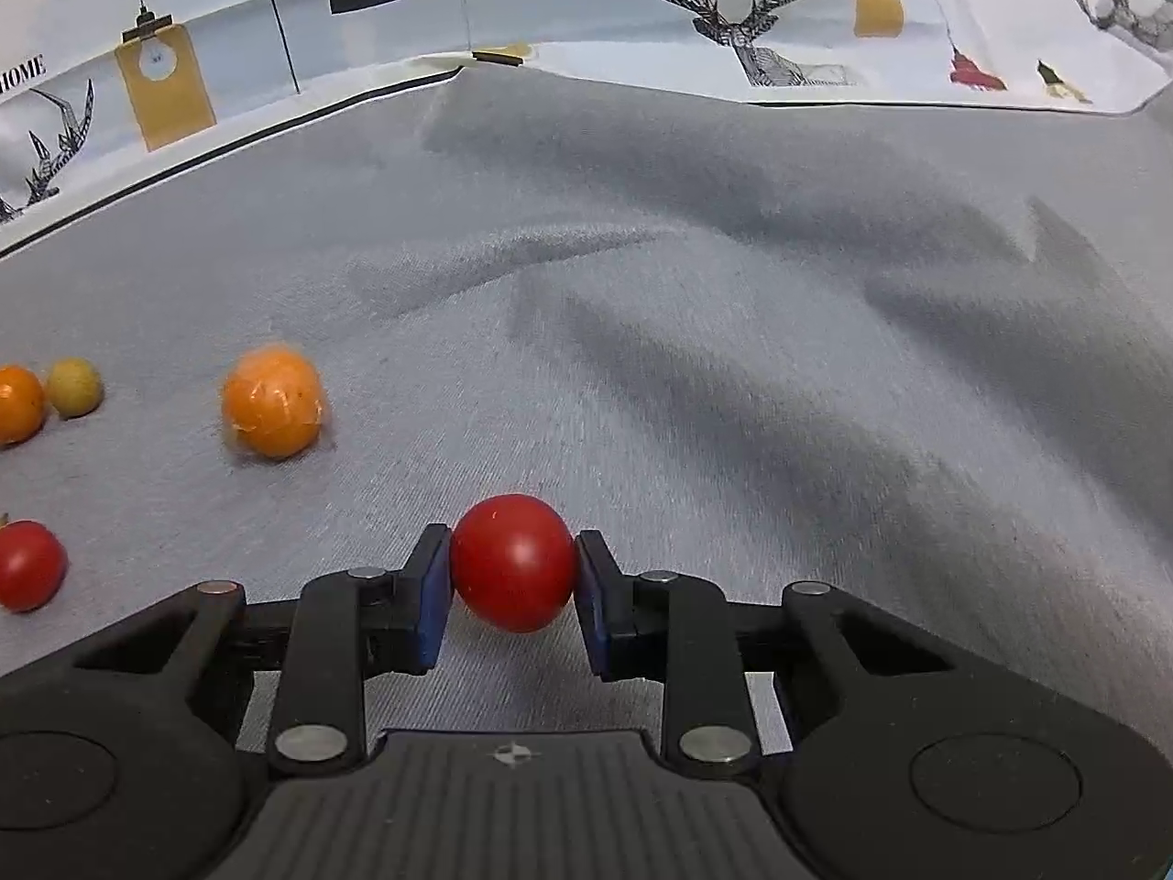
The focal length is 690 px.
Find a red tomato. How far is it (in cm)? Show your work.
Position in the image: (514, 565)
Endpoints: (513, 494), (513, 632)
Size in the image = 632 − 494 = 138 px
True size ≈ 2.7 cm
Depth = focal length × true size ÷ size in the image = 690 × 2.7 ÷ 138 = 13.5 cm
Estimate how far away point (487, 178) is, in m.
0.358
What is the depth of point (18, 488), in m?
0.225
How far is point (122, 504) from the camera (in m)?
0.217
